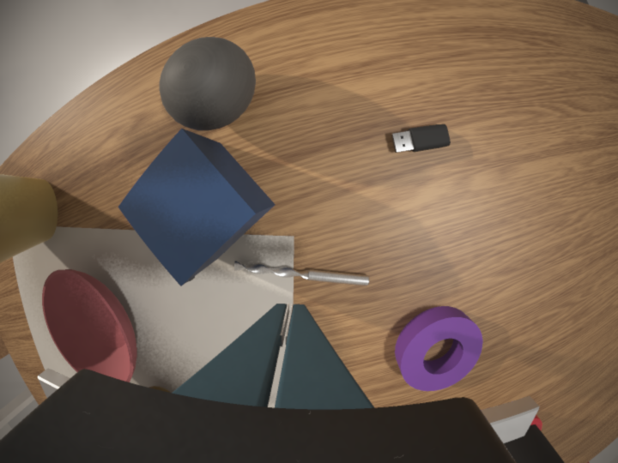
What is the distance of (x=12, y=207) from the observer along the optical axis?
13.1 centimetres

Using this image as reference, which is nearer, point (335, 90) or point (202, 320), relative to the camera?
point (335, 90)

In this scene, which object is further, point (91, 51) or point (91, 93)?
point (91, 51)

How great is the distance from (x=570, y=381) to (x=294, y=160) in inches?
15.41

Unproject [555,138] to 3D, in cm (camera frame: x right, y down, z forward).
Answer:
(20.2, -7.6, 16.0)

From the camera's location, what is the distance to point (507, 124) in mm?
162

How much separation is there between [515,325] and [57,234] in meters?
0.420

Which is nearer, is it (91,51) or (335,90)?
(335,90)

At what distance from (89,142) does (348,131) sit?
208 millimetres

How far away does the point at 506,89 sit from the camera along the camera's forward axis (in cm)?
15.7

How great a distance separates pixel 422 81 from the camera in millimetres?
161

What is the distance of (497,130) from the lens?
16.3 cm

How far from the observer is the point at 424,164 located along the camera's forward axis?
17.1 centimetres

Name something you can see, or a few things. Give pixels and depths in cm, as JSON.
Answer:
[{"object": "USB stick", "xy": [421, 138], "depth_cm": 15.9}, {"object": "ball", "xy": [207, 83], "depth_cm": 11.8}, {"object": "block", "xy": [193, 204], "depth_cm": 12.5}, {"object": "bowl", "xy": [88, 324], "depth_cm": 20.1}]

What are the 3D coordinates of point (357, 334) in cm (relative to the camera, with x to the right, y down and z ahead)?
(3.5, 7.5, 19.2)

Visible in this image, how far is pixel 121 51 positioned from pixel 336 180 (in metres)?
1.260

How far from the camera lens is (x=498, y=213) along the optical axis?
0.173 metres

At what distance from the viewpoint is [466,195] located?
17.3 centimetres
